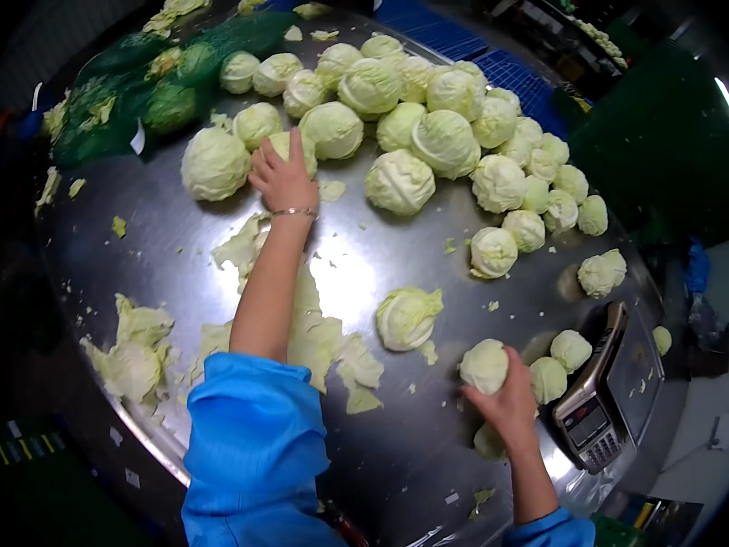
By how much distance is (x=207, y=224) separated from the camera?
0.428m

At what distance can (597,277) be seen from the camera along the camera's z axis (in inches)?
19.04

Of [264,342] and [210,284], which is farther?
[210,284]

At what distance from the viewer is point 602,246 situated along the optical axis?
0.598 meters

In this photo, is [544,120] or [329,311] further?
[544,120]

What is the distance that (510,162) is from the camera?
442mm

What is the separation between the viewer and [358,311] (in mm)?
433

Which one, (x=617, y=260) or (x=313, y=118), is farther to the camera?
(x=617, y=260)

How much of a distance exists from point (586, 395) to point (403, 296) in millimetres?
455

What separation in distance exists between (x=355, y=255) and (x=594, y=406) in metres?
0.594

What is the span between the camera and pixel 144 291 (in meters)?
0.381

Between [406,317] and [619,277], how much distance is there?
24.40 inches

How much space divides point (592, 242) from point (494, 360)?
1.786ft

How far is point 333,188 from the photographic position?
472 millimetres

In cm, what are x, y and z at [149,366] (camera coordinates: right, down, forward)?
(-35.1, 15.3, 33.9)

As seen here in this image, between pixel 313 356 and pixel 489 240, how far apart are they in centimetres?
34.1

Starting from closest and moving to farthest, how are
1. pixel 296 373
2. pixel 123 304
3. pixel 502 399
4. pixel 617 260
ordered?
pixel 296 373, pixel 502 399, pixel 123 304, pixel 617 260

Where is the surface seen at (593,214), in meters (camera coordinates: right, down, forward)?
(0.563, -0.141, 0.507)

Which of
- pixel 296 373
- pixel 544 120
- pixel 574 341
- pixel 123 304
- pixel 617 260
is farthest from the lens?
pixel 544 120

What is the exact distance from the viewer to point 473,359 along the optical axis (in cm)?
37.7

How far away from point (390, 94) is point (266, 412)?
0.453 metres

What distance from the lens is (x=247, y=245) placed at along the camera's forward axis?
412 mm

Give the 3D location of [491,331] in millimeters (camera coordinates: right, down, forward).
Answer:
(231, 107, 470)
